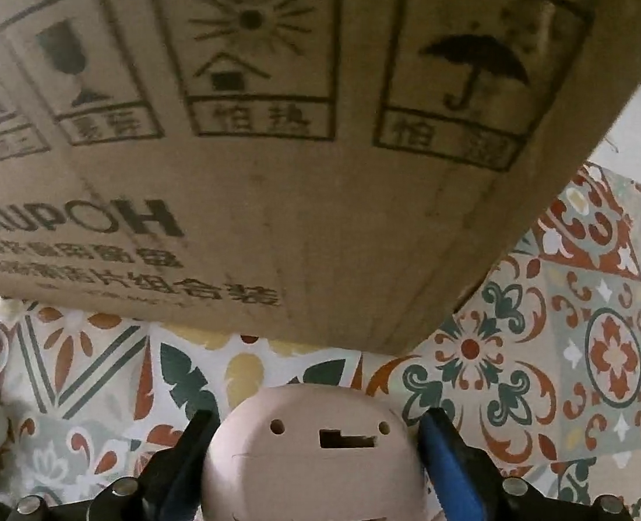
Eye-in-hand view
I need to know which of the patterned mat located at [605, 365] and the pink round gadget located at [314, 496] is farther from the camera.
The patterned mat.

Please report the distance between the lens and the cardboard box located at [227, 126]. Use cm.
4.1 cm.

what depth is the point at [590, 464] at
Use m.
0.111 m.

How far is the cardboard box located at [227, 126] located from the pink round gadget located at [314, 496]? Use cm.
8.5 cm.

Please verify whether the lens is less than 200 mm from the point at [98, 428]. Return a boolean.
True

